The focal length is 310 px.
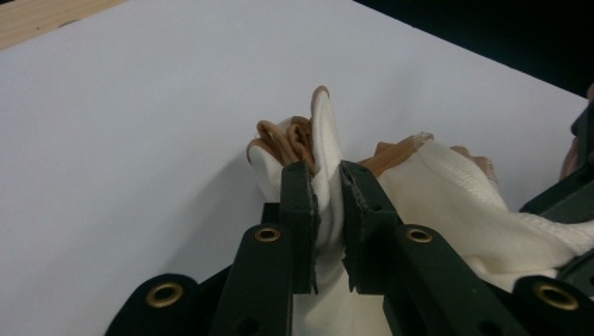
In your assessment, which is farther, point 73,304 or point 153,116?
point 153,116

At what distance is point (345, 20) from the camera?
0.36 metres

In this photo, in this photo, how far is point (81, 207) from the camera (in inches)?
6.75

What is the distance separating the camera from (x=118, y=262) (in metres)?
0.16

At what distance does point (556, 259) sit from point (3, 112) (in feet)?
0.97

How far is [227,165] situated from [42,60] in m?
0.17

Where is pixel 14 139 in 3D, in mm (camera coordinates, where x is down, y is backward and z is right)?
(-18, -190, -177)

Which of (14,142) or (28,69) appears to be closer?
(14,142)

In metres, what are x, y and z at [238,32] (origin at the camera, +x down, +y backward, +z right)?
(-0.135, -0.303, -0.058)

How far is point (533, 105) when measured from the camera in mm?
324

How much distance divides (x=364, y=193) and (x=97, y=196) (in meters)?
0.17

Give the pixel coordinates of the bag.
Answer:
(456, 210)

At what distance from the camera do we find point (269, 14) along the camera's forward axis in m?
0.33

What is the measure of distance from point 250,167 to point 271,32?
0.17m

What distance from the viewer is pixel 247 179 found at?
0.665ft

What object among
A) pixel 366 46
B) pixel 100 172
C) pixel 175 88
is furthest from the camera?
pixel 366 46

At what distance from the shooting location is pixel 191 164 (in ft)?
0.66

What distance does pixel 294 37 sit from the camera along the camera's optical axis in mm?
317
